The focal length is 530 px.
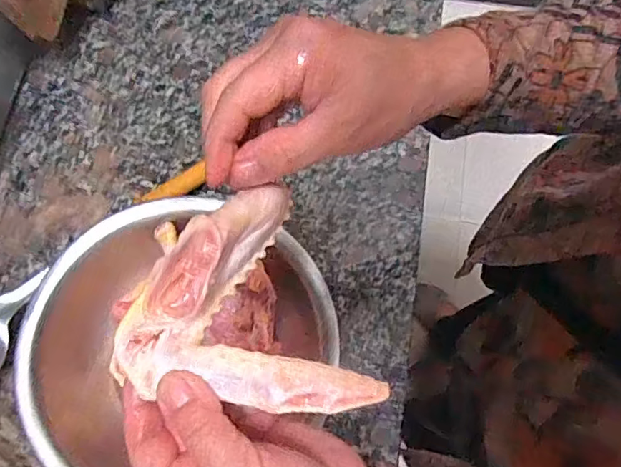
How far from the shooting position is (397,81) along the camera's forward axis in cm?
23.8

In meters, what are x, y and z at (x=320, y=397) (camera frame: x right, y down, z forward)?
(0.005, 0.071, 0.232)

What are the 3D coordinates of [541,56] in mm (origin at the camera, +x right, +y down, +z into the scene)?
(122, -93, 283)

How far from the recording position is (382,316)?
0.558m

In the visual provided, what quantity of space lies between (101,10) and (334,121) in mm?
540

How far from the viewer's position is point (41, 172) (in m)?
0.604

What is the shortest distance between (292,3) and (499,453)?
0.558m

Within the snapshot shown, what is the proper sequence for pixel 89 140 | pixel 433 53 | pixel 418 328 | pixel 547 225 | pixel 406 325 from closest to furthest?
pixel 433 53, pixel 547 225, pixel 406 325, pixel 89 140, pixel 418 328

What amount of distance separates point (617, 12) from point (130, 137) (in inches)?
19.67

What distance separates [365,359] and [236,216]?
1.144 ft

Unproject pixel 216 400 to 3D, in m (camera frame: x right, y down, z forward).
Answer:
(-0.042, 0.073, 0.236)

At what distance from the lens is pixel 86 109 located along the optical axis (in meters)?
0.627

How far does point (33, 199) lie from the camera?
596 mm

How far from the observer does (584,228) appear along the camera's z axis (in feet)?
1.027

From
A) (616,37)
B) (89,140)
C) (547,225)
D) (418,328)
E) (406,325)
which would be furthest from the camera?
(418,328)

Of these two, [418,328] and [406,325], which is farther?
[418,328]

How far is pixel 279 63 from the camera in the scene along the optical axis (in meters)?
0.226

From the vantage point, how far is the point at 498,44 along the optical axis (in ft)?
0.882

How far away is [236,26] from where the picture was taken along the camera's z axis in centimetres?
66.3

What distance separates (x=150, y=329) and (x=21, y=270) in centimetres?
41.0

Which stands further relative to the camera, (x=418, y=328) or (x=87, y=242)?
(x=418, y=328)

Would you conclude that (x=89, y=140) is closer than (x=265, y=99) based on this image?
No

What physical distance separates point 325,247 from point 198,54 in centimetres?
28.8
